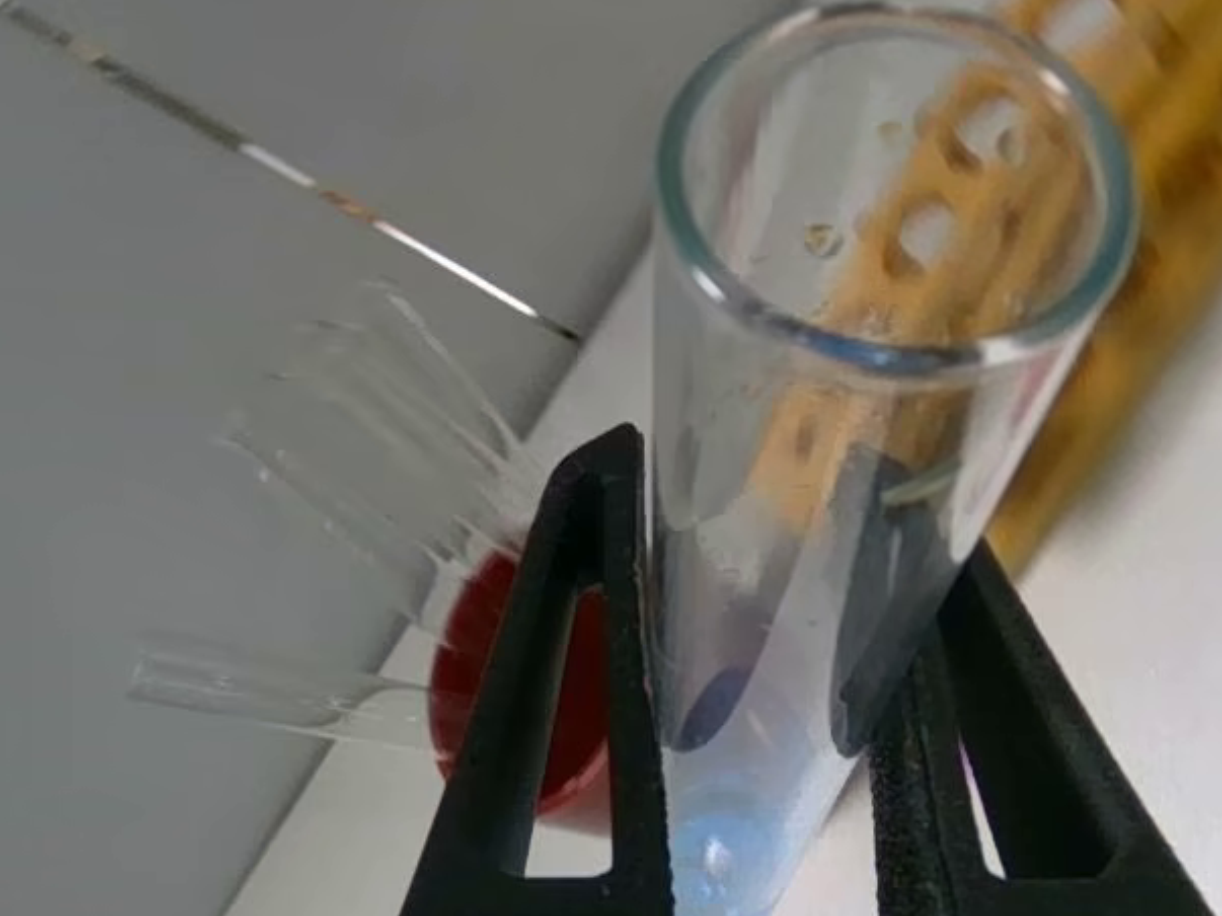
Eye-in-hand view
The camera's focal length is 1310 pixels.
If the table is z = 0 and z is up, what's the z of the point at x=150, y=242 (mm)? 167
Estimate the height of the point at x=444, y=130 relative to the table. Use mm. 101
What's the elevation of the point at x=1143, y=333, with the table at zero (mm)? 17
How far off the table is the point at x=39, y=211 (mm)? 201
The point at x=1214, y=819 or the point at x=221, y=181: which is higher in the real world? point at x=221, y=181
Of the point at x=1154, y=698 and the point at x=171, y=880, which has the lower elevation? point at x=1154, y=698
